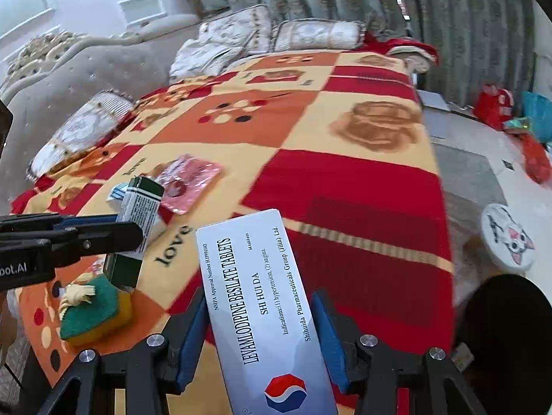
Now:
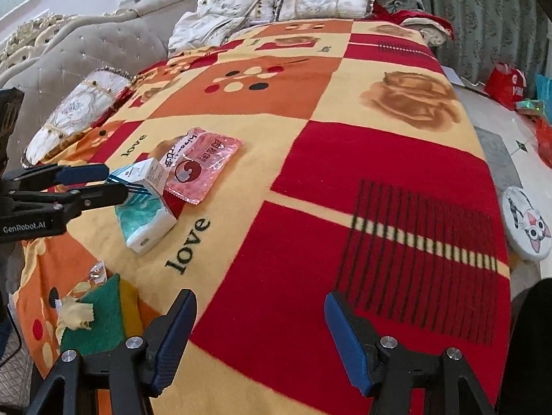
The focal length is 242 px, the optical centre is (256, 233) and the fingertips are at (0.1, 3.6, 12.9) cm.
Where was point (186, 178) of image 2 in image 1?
[175, 194]
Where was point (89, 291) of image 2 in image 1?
[91, 279]
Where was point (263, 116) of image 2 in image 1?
[243, 145]
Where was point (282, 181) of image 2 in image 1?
[250, 198]
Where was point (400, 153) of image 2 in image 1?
[353, 173]
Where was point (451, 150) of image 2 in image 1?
[403, 168]
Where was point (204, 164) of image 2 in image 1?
[190, 183]
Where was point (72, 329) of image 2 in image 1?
[74, 305]
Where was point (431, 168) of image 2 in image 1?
[380, 184]
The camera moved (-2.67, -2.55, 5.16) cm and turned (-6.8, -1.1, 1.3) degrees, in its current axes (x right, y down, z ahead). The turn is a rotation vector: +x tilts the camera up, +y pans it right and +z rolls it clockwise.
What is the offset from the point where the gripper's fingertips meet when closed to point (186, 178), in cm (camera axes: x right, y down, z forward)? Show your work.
In image 1: (175, 194)
Lens distortion: small
With the camera's turn undone = (175, 194) rotated by (6.8, 1.1, -1.3) degrees = (177, 166)
Shift in y = 166 - 178 = -12 px
Pixels from centre = 166 - 233 = -67 px
Depth = (focal length * move down - pixels from centre * move ahead) / shift = (242 * (-2.55) - (-67) * 5.16) / (-12) = (-617.1 - (-345.72)) / (-12) = -271.38 / (-12) = 22.6 cm
Right of the camera ~ -6.9 cm
Down from the camera ~ -5.4 cm
Offset = (right, down, depth) - fingertips = (-6.9, -5.4, 22.6) - (0.1, 3.6, 12.9) = (-7.0, -9.0, 9.7) cm
Between the fingers? no
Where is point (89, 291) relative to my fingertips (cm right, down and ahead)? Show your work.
In image 1: (91, 279)
Lens distortion: large, but it mostly cancels out here
With the camera's turn undone = (91, 279) rotated by (6.8, 1.1, -1.3) degrees = (101, 253)
Shift in y = 253 - 291 = -38 px
Pixels from centre = 253 - 233 = 20 px
Depth = (focal length * move down - pixels from centre * move ahead) / shift = (242 * (-2.55) - 20 * 5.16) / (-38) = (-617.1 - 103.2) / (-38) = -720.3 / (-38) = 19.0 cm
Right of the camera ~ -16.4 cm
Down from the camera ~ 5.6 cm
Offset = (right, down, depth) - fingertips = (-16.4, 5.6, 19.0) - (0.1, 3.6, 12.9) = (-16.5, 2.0, 6.1) cm
Between the fingers? no
